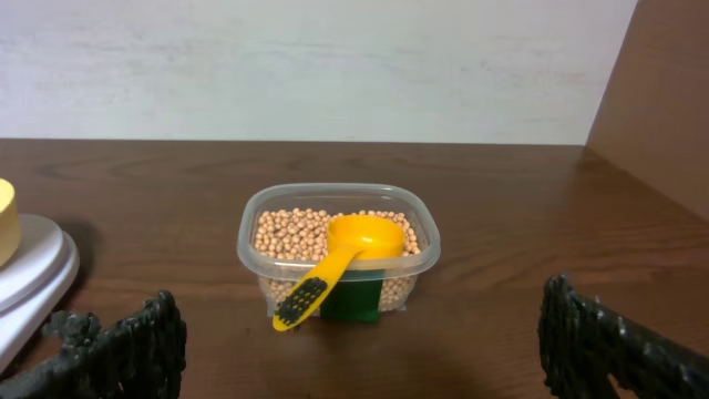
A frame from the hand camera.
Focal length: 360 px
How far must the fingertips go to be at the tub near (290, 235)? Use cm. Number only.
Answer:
21.9
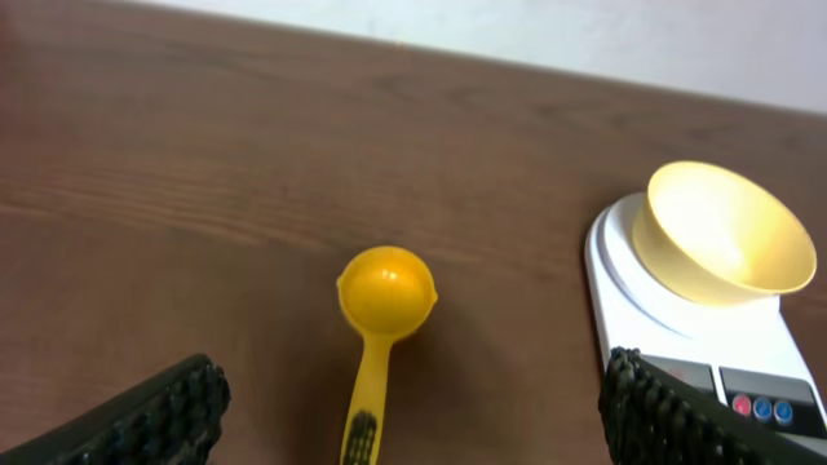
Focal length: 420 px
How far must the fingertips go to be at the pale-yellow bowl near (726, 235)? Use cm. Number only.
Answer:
35.5
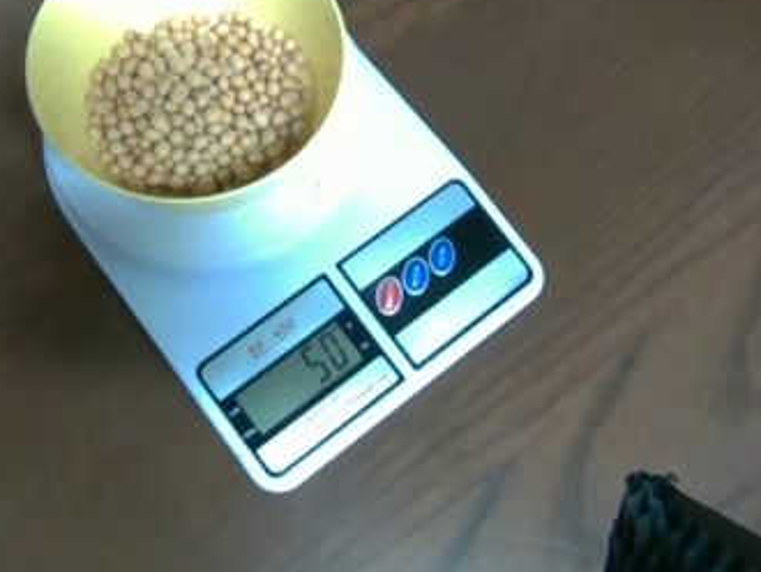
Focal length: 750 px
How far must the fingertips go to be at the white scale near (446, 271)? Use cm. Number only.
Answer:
23.7
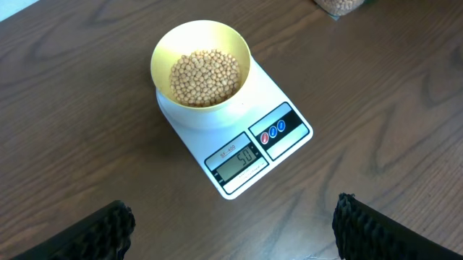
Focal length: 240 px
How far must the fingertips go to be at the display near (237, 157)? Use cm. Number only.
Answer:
21.4
